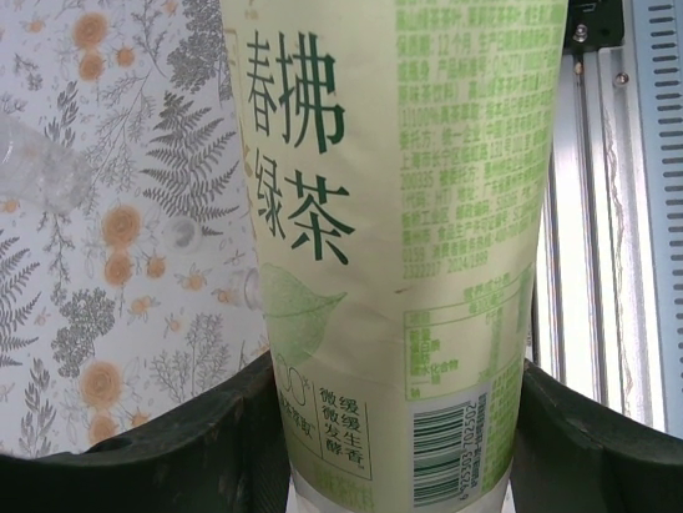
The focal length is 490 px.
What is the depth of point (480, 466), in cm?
10.2
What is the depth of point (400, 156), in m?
0.069
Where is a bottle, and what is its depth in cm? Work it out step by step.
Position in the image: (42, 172)
Edges: (21, 198), (50, 140)
Span in the image = sqrt((50 - 21)^2 + (198 - 140)^2) = 65 px
Real span: about 6.4 cm
Depth = focal length * real span / span in the image = 490 * 6.4 / 65 = 48.2 cm
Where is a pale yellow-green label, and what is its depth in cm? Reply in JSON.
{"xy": [396, 111], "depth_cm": 6.6}
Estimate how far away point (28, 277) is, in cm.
46.7
